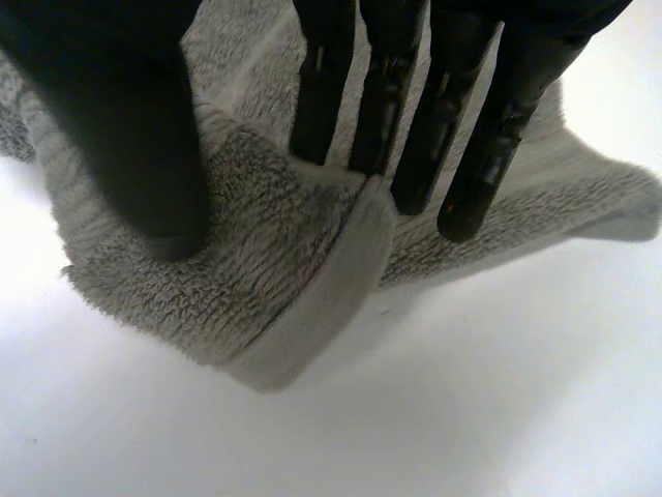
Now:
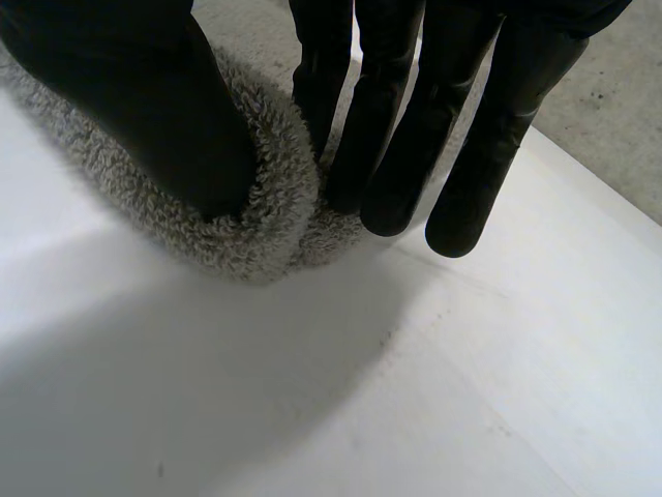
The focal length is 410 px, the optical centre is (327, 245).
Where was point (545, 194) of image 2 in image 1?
[634, 118]
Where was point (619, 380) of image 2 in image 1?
[578, 318]
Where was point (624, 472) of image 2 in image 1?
[515, 383]
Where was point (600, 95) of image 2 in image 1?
out of view
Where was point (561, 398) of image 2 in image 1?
[486, 315]
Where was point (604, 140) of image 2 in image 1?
out of view
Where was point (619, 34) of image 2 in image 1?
out of view
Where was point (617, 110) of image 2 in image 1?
out of view
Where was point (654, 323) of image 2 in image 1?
out of view
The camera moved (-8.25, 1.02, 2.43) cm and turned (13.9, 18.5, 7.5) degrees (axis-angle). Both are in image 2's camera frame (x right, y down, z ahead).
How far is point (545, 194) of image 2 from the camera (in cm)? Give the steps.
Same point in image 1: (634, 118)
Lens distortion: small
With the camera's turn undone = (634, 118) rotated by (-13.9, -18.5, -7.5) degrees = (445, 209)
Shift in x = 445 − 545 = -100 px
Pixels from centre = 445 − 327 = 118 px
Depth = (focal length × move right − pixels from centre × move ahead) ÷ shift = (410 × (-8.25) − 118 × 2.43) ÷ (-100) = (-3382.5 − 286.74) ÷ (-100) = -3669.24 ÷ (-100) = 36.7 cm
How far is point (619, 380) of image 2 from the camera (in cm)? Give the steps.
Same point in image 1: (578, 318)
Lens distortion: small
With the camera's turn undone = (578, 318) rotated by (-13.9, -18.5, -7.5) degrees = (443, 386)
Shift in x = 443 − 619 = -176 px
Pixels from centre = 443 − 327 = 116 px
Depth = (focal length × move right − pixels from centre × move ahead) ÷ shift = (410 × (-8.25) − 116 × 2.43) ÷ (-176) = (-3382.5 − 281.88) ÷ (-176) = -3664.38 ÷ (-176) = 20.8 cm
